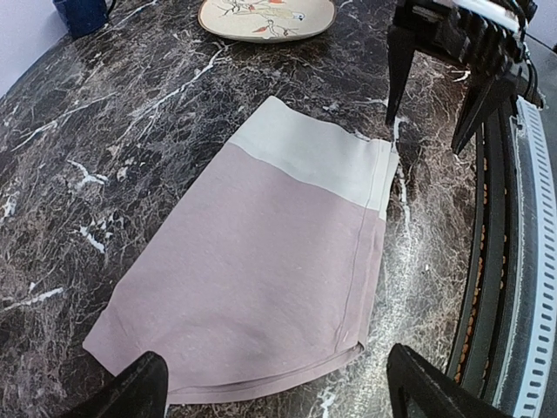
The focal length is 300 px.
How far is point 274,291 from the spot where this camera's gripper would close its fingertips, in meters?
0.124

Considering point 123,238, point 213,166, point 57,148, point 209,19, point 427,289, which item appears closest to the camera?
point 427,289

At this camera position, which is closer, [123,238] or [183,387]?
[183,387]

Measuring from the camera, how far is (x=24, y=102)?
13.00 inches

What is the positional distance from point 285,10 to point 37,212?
1.376ft

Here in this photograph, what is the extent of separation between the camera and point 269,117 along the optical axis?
28.6 centimetres

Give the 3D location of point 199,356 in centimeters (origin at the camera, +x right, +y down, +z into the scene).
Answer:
(-5.2, 10.6, 19.4)

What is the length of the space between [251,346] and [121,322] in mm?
104

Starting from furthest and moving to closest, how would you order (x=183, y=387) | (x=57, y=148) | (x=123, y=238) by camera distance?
(x=57, y=148) > (x=123, y=238) > (x=183, y=387)

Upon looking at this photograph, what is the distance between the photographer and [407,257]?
225 mm

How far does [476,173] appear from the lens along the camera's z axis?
262mm

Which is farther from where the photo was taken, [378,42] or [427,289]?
[378,42]

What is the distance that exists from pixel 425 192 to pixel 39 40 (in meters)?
0.678

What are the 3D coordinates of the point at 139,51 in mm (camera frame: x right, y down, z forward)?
(-187, -226, 357)

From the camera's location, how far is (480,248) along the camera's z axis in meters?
0.226

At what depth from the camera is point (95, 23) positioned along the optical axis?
392mm

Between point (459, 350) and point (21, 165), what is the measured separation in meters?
0.498

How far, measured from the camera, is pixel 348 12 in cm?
39.7

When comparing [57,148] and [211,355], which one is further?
[57,148]

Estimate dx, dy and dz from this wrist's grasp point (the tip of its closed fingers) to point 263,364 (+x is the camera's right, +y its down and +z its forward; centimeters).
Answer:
(-0.8, 5.5, 10.0)

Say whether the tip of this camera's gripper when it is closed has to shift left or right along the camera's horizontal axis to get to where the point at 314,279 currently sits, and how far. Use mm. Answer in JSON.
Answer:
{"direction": "right", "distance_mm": 30}

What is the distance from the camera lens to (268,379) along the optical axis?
0.188 meters

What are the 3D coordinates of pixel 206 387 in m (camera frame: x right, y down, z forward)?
(-0.046, 0.127, 0.185)

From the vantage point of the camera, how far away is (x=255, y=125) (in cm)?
28.2

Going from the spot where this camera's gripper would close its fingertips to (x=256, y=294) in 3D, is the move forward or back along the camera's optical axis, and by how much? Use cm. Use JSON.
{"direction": "forward", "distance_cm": 12.2}

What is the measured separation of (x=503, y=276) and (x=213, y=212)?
271 millimetres

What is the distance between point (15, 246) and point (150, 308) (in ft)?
0.588
